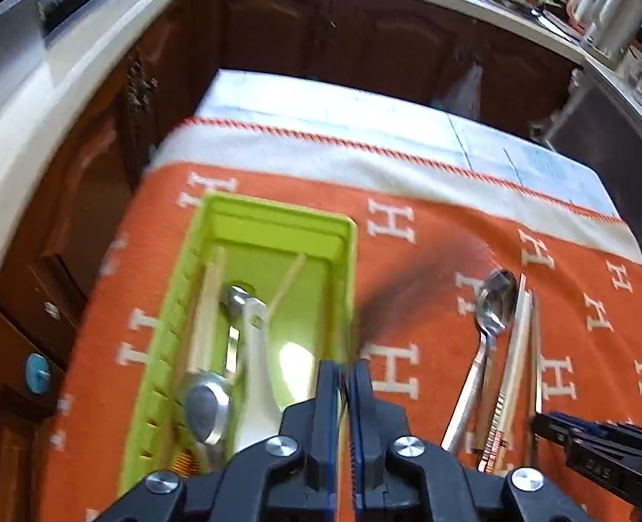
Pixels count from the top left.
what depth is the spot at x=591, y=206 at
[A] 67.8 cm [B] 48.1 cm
B
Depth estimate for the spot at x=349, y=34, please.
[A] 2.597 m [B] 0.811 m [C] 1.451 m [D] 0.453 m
B
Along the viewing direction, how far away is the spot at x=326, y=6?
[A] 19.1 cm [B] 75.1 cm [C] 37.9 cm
B
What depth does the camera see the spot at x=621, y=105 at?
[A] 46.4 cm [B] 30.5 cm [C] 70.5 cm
C
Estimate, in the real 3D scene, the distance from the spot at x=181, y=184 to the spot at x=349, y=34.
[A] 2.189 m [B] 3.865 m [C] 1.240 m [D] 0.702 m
D
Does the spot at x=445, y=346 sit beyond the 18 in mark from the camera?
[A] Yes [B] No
B
